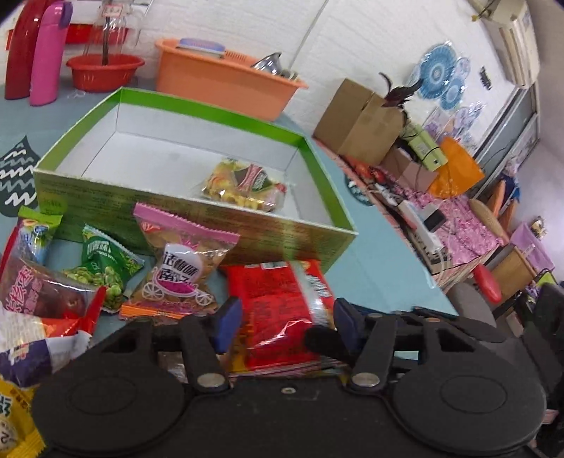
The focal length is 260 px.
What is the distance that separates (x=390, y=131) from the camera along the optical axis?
2.727 ft

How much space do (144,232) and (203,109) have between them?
223mm

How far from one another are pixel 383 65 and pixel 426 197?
0.60m

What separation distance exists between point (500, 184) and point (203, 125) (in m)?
2.90

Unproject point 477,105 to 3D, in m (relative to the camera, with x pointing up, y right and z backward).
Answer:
(0.863, 1.196, -1.179)

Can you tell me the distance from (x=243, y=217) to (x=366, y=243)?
0.23 metres

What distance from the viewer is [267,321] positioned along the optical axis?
0.528 feet

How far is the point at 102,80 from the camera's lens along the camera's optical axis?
334mm

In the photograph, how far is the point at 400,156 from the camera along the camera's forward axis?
2.957 ft

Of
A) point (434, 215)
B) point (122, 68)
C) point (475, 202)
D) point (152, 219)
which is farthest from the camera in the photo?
point (475, 202)

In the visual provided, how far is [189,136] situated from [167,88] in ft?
0.54

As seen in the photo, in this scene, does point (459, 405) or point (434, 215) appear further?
point (434, 215)

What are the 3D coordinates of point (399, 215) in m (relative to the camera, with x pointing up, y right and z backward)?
(0.076, 0.317, -0.711)

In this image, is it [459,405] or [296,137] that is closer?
[459,405]

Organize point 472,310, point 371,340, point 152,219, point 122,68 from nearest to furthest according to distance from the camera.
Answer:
point 371,340
point 152,219
point 122,68
point 472,310

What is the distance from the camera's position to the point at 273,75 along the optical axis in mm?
408

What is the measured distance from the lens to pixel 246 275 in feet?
0.65

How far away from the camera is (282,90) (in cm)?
45.5

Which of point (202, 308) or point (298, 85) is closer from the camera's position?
point (202, 308)

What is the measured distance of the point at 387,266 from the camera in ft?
1.14

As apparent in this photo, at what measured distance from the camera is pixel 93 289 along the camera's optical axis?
117mm

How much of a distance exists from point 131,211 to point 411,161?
0.95 meters

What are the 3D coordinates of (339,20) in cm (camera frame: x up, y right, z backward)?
(67.0, 15.3, -57.3)
